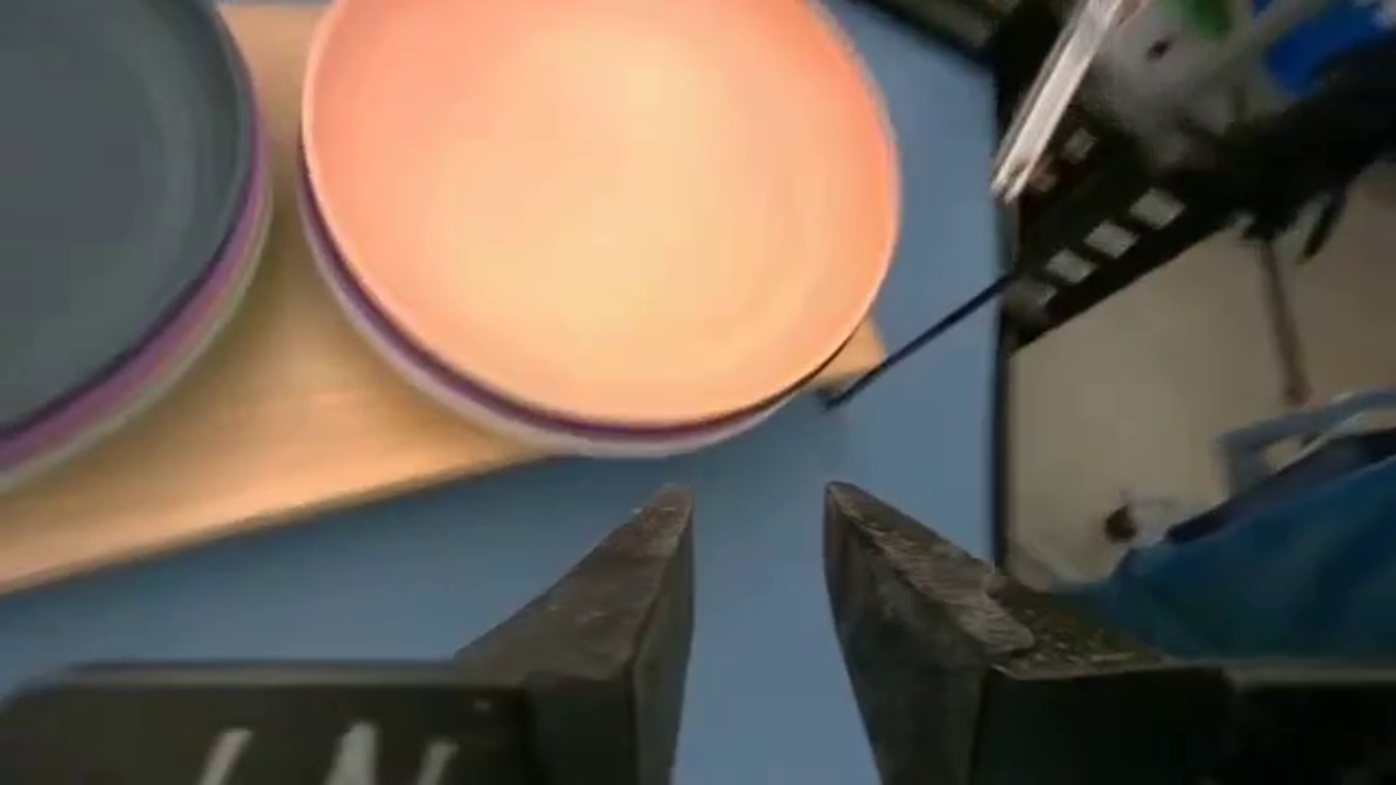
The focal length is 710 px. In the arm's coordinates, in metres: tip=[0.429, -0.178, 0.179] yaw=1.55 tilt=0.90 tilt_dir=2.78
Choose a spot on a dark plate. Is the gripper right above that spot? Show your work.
Dark plate: pixel (127, 121)
Spot straight below the gripper: (543, 663)
Offset right in the picture ≈ -0.149 m
Offset up in the picture ≈ 0.130 m
Picture right, in the arm's axes = (cos(yaw), sin(yaw)) = (cos(1.55), sin(1.55)) = (0.021, 1.000)
Picture up, in the arm's axes = (-sin(yaw), cos(yaw)) = (-1.000, 0.021)
Move = offset right · picture right + offset up · picture up = -0.149 · (0.021, 1.000) + 0.130 · (-1.000, 0.021) = (-0.133, -0.146) m
Target = tip + move = (0.429, -0.178) + (-0.133, -0.146) = (0.296, -0.324) m
Length of the move = √((-0.133)² + (-0.146)²) = 0.197 m
Lined up (within 0.02 m)? 0.197 ≥ 0.02, so no
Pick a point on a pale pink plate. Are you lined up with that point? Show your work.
Pale pink plate: pixel (603, 164)
Spot straight below the gripper: (543, 663)
Offset right in the picture ≈ -0.009 m, after correcting for the viewing angle (in raw pixels, the point is right of the landing spot)
Offset up in the picture ≈ 0.176 m
Picture right, in the arm's axes = (cos(yaw), sin(yaw)) = (cos(1.55), sin(1.55)) = (0.021, 1.000)
Picture up, in the arm's axes = (-sin(yaw), cos(yaw)) = (-1.000, 0.021)
Move = offset right · picture right + offset up · picture up = -0.009 · (0.021, 1.000) + 0.176 · (-1.000, 0.021) = (-0.176, -0.005) m
Target = tip + move = (0.429, -0.178) + (-0.176, -0.005) = (0.253, -0.183) m
Length of the move = √((-0.176)² + (-0.005)²) = 0.176 m
Lined up (within 0.02 m)? 0.176 ≥ 0.02, so no
